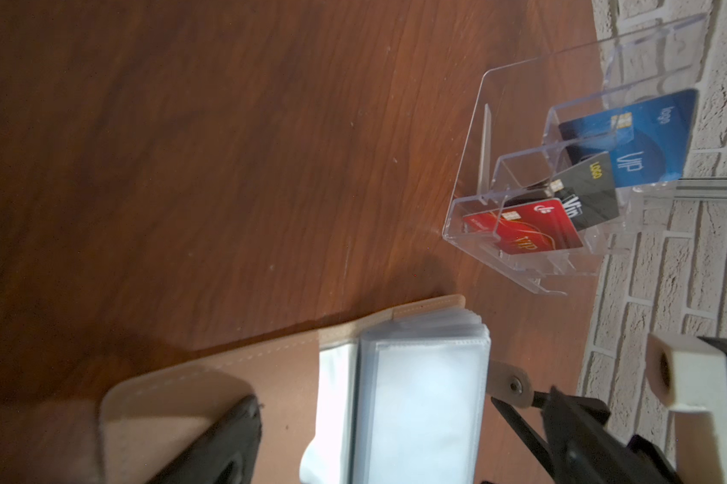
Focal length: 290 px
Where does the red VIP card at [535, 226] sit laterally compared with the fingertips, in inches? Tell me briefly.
3.1 inches to the right, roughly.
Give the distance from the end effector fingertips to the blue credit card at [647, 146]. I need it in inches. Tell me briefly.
Estimated at 6.7 inches.
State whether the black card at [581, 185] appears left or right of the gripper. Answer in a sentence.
I'd say right.
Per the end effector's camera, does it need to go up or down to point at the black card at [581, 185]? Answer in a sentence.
Go up to aim at the black card at [581, 185].
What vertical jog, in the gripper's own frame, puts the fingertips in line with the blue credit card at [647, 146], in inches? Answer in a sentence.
The TCP, moving up or down in the tool frame to center on the blue credit card at [647, 146], needs to go 2.4 inches up.
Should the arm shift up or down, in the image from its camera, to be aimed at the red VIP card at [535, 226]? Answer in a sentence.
Go up to aim at the red VIP card at [535, 226].
